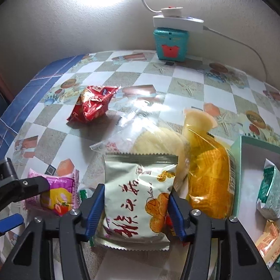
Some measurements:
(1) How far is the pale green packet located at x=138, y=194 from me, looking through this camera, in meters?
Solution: Around 0.092m
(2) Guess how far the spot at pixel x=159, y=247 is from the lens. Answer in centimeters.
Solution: Around 8.0cm
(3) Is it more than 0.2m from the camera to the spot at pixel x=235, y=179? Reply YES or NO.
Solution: NO
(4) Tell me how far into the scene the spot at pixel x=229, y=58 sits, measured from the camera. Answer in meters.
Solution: Around 0.259m
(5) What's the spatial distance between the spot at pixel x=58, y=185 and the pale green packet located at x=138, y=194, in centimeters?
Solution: Around 9.1cm
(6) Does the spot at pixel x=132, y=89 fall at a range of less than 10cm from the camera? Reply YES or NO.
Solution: NO
